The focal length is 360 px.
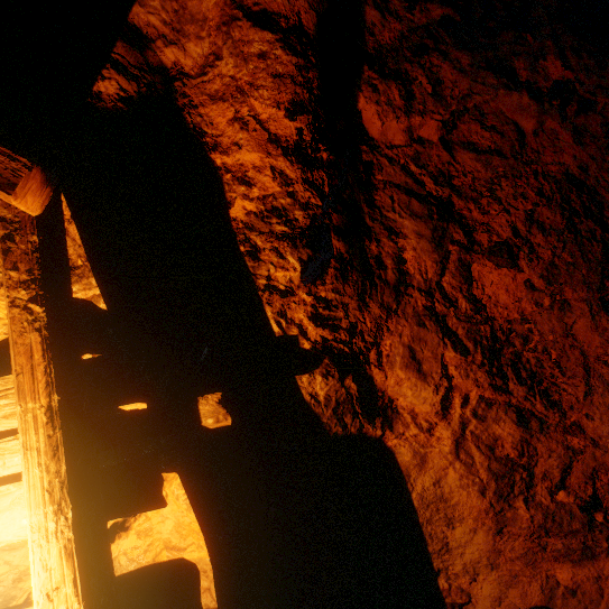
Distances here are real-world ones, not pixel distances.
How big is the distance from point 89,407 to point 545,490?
2.60 meters

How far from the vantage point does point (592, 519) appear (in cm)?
220

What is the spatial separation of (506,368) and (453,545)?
3.87 feet

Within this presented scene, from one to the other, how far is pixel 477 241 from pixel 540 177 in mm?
562

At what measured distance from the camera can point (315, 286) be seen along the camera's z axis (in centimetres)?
202

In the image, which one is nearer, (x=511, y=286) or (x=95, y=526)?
(x=95, y=526)

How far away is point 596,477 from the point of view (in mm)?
2228

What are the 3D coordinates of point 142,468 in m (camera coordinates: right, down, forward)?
(-0.75, 0.76, 1.63)

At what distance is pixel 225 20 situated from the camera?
1854 mm

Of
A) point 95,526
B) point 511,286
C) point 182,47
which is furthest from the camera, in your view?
point 511,286

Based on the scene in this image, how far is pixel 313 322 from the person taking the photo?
2.03 m

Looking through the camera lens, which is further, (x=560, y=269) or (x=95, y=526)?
(x=560, y=269)

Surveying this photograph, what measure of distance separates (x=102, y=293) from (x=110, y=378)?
0.47 meters

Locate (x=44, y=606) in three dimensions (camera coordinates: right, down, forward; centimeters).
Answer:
(-95, 110, 127)

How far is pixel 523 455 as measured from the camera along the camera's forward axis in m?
2.27

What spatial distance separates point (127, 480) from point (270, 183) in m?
1.65

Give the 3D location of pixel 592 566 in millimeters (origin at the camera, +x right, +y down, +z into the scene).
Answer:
(1687, 1543, 2164)

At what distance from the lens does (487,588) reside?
228 cm

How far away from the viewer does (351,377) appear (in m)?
2.15

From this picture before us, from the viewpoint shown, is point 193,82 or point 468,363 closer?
point 193,82

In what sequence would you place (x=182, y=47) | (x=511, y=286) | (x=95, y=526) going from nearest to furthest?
1. (x=95, y=526)
2. (x=182, y=47)
3. (x=511, y=286)

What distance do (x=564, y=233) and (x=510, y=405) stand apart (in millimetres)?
1131

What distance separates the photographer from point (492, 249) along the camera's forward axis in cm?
231
